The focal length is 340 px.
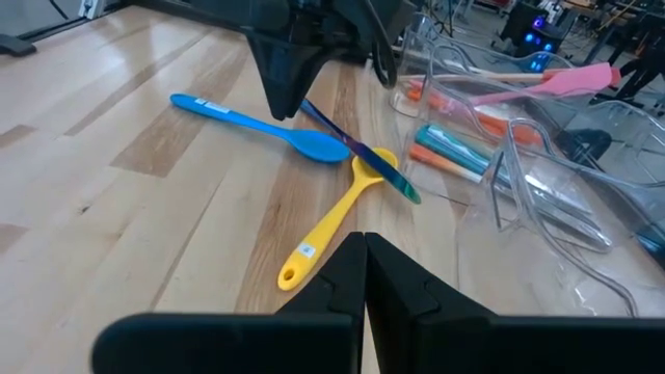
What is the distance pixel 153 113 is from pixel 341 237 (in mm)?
234

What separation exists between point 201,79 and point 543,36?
5083mm

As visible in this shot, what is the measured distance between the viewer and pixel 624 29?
394.3cm

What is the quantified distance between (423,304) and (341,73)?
0.533 m

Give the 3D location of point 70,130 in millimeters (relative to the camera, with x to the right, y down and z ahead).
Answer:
(-231, -51, 296)

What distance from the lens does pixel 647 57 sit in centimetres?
382.4

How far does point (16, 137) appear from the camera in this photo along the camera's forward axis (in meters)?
0.274

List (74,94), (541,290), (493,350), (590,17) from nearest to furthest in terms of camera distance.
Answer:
(493,350)
(541,290)
(74,94)
(590,17)

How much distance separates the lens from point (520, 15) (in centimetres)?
446.0

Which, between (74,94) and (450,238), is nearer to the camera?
(450,238)

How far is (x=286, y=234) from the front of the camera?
0.263 m

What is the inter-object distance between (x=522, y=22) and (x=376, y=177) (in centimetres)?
526.5

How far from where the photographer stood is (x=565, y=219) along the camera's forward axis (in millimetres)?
368

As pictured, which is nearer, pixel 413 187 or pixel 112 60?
pixel 413 187

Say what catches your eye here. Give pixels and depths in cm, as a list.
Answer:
- yellow spoon [338,219]: 27.7 cm

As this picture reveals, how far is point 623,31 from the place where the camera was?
3960mm

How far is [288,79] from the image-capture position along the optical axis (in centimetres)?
27.6

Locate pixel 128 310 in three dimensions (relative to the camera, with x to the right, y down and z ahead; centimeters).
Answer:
(-11.7, 7.0, 19.3)
